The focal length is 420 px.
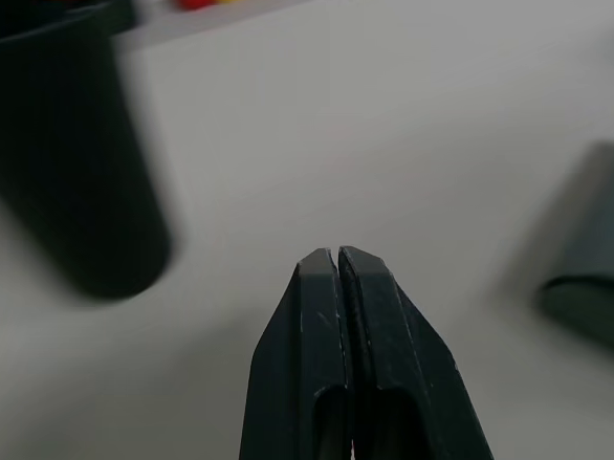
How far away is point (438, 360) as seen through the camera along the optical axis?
0.06 meters

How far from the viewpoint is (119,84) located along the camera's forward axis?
12.9 cm

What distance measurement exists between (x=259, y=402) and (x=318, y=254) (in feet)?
0.12

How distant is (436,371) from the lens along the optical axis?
0.205 feet

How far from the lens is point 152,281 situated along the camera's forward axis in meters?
0.18

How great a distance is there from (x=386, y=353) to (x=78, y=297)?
16.2 centimetres

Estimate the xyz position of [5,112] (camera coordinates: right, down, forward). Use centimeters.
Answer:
(-8.2, -3.2, 11.0)

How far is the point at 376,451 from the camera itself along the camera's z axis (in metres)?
0.06

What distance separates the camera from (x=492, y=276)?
17.3cm

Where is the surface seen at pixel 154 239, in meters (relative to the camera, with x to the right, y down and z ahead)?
(-0.063, 0.004, 0.171)

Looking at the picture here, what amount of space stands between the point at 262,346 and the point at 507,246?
151mm

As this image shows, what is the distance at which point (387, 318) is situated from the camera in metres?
0.07

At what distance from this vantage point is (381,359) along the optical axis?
61 millimetres

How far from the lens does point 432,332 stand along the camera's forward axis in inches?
2.71

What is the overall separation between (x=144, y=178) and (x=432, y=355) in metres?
0.13

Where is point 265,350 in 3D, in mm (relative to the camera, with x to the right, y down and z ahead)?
(-7, 19, 66)

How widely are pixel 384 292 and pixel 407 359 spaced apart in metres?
0.01

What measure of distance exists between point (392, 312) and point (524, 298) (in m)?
0.12
